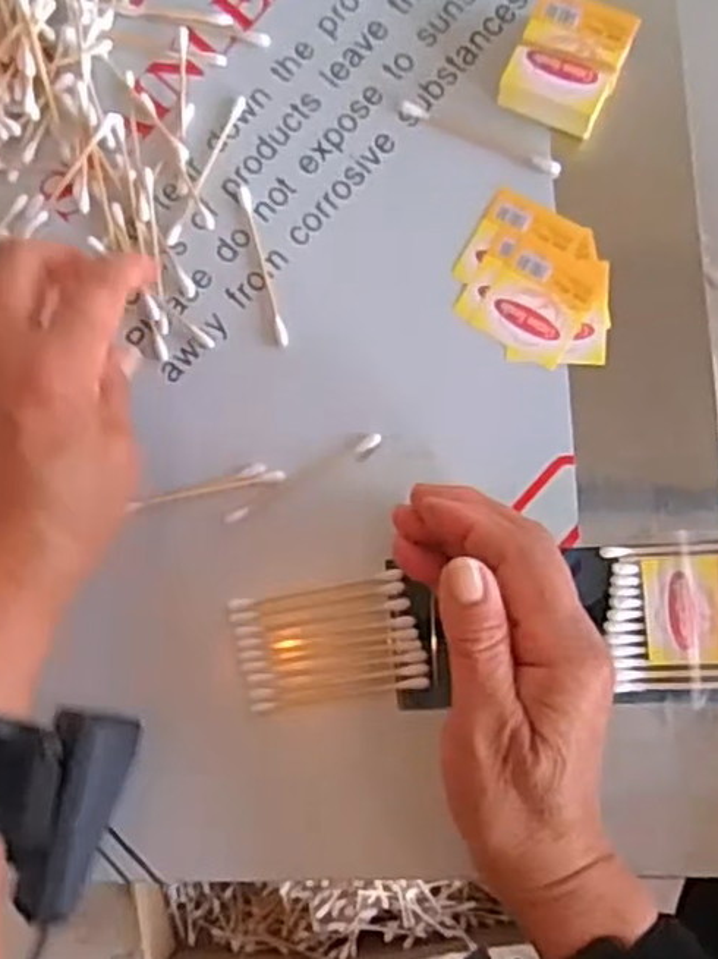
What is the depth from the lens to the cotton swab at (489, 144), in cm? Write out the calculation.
Edge pixels: (396, 105), (561, 172)
Actual size across the line of sight ≈ 7.4 cm
Size in the image = √((561 − 396)² + (172 − 105)²) = 178 px
Focal length ≈ 930 px
Distance = focal length × actual size ÷ size in the image = 930 × 7.4 ÷ 178 = 38.7 cm
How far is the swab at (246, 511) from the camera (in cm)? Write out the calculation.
Edge pixels: (224, 518), (383, 438)
Actual size across the line of sight ≈ 7.2 cm
Size in the image = √((383 − 224)² + (518 − 438)²) = 178 px
Distance = focal length × actual size ÷ size in the image = 930 × 7.2 ÷ 178 = 37.6 cm
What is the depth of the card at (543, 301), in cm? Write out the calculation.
Edge pixels: (558, 217), (558, 365)
Actual size across the line of sight ≈ 6.0 cm
Size in the image = 365 − 217 = 148 px
Distance = focal length × actual size ÷ size in the image = 930 × 6.0 ÷ 148 = 37.7 cm
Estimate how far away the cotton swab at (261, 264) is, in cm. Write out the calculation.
Edge pixels: (242, 184), (283, 347)
Actual size across the line of sight ≈ 7.1 cm
Size in the image = √((283 − 242)² + (347 − 184)²) = 168 px
Distance = focal length × actual size ÷ size in the image = 930 × 7.1 ÷ 168 = 39.3 cm
